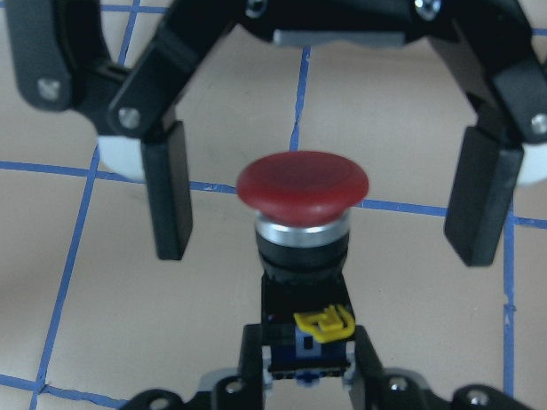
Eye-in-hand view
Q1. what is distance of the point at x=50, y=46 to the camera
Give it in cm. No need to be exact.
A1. 10

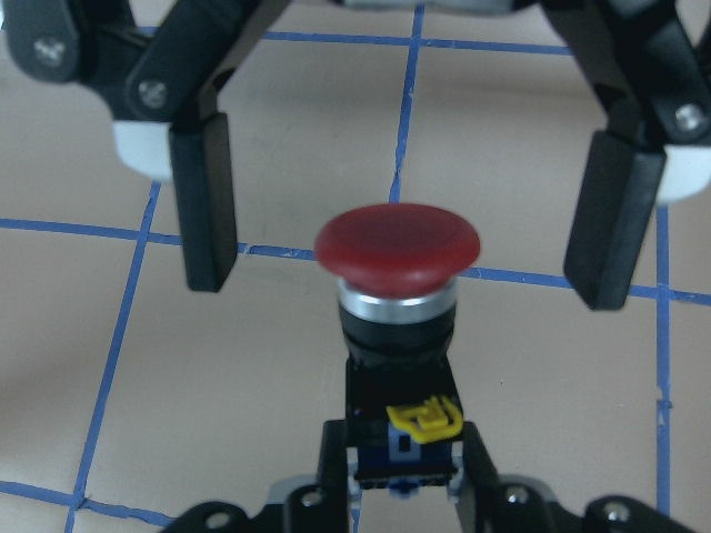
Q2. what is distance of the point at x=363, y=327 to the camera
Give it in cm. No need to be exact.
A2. 13

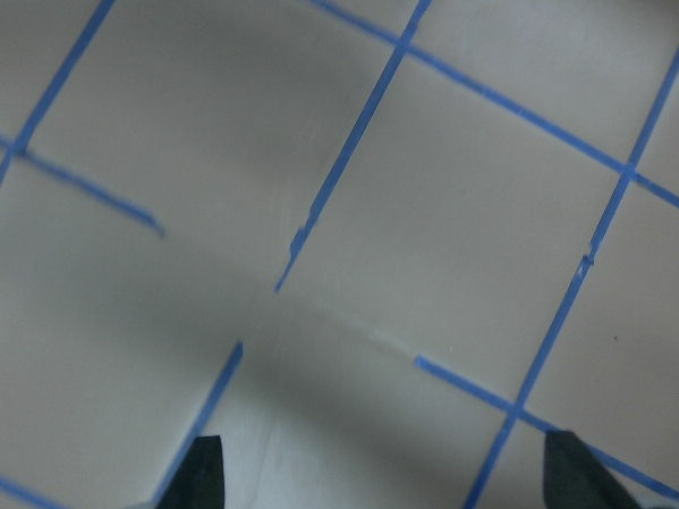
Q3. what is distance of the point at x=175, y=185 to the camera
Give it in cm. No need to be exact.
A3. 44

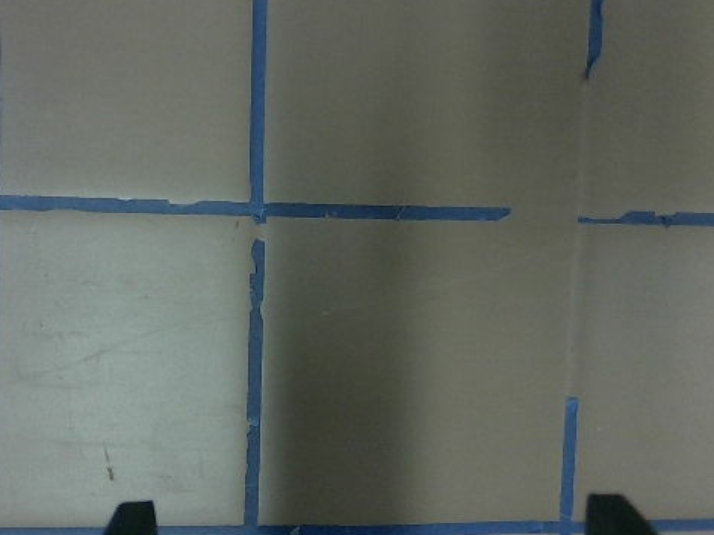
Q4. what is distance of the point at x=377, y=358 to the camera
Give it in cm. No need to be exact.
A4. 52

